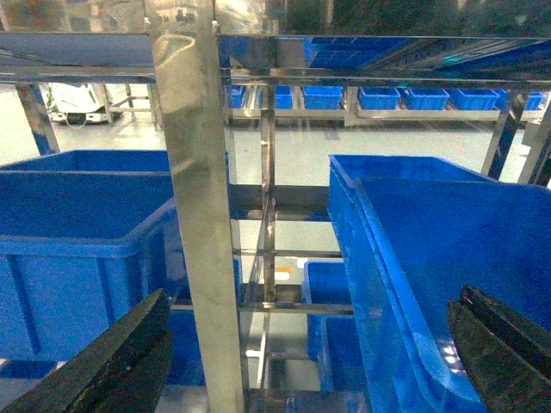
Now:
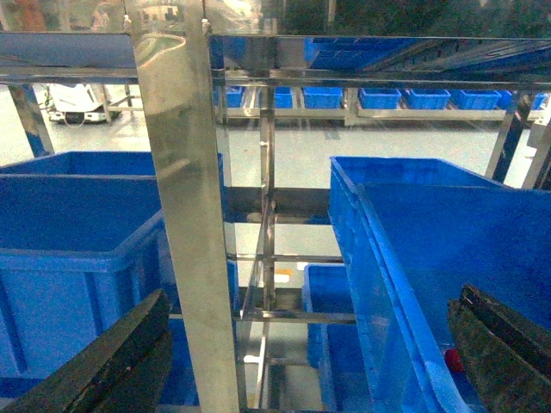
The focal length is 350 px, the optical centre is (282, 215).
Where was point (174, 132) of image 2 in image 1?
[186, 121]
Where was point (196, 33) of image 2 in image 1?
[207, 34]
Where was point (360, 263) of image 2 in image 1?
[357, 253]
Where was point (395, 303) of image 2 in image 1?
[388, 285]
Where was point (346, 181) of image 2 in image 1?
[344, 177]
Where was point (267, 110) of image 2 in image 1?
[267, 110]
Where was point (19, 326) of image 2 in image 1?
[34, 310]
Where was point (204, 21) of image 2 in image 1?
[214, 23]
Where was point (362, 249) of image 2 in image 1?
[358, 239]
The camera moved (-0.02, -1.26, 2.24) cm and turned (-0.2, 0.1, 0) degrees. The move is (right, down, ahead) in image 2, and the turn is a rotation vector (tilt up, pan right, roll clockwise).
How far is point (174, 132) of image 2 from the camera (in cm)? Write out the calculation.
Match in image 1: (186, 121)
Lens distortion: small
Corrected for the turn = (186, 121) rotated by (0.2, -0.1, 0) degrees = (185, 120)
Parallax in y = 120 - 132 = -12 px
Pixels from centre = 120 - 215 = -95 px
Depth = (focal length * move down - pixels from centre * move ahead) / parallax = (350 * (-1.26) - (-95) * 2.24) / (-12) = (-441 - (-212.8)) / (-12) = -228.2 / (-12) = 19.0 cm
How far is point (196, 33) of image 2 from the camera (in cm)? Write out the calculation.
Match in image 1: (207, 34)
Lens distortion: small
Corrected for the turn = (207, 34) rotated by (0.2, -0.1, 0) degrees = (206, 32)
Parallax in x = 206 - 196 = 10 px
Pixels from centre = 206 - 282 = -76 px
Depth = (focal length * move right - pixels from centre * move ahead) / parallax = (350 * (-0.02) - (-76) * 2.24) / 10 = (-7 - (-170.24)) / 10 = 163.24 / 10 = 16.3 cm
